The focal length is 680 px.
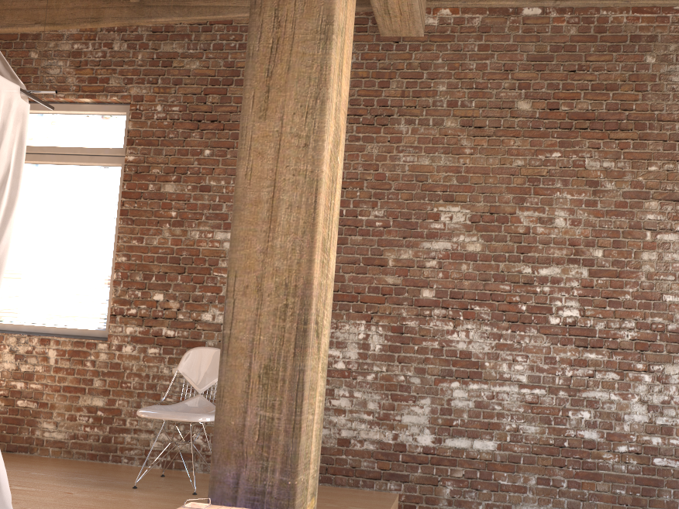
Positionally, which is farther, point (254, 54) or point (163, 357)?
point (163, 357)

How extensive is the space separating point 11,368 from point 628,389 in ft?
14.5

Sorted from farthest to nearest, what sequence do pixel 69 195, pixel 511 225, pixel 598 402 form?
pixel 69 195 > pixel 511 225 > pixel 598 402

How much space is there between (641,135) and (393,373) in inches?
90.3

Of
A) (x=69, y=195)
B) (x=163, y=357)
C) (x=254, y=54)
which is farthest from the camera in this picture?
(x=69, y=195)

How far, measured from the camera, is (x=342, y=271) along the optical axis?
4799mm

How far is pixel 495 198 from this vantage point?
15.3 feet

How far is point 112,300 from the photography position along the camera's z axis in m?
5.12

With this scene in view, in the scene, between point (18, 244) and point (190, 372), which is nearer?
point (190, 372)

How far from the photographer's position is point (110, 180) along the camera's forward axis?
5358mm

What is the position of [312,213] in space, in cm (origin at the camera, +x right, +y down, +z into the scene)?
(-8, -13, 215)

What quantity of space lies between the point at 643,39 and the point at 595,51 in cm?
32

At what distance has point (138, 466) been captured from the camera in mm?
4914

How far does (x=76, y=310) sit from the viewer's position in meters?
5.27

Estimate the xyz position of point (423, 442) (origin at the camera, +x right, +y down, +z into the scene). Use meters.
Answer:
(0.57, 1.27, 4.53)

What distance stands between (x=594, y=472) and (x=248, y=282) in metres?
3.18

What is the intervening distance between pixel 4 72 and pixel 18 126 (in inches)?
10.4

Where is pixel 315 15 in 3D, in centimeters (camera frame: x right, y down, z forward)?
(-8, -76, 224)

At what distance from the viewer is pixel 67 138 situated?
5479mm

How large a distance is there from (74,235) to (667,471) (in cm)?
455

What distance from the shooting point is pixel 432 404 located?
14.9 feet

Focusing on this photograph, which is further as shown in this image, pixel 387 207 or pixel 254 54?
pixel 387 207

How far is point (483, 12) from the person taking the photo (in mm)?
4850
